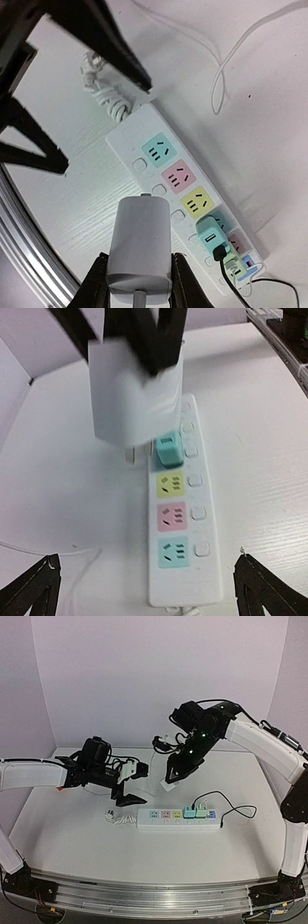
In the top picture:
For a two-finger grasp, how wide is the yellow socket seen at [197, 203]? It measures about 3.5 centimetres.
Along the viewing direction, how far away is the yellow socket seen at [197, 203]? I'd estimate 27.2 centimetres.
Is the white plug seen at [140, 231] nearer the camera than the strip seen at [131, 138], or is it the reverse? Pretty sure it's the white plug.
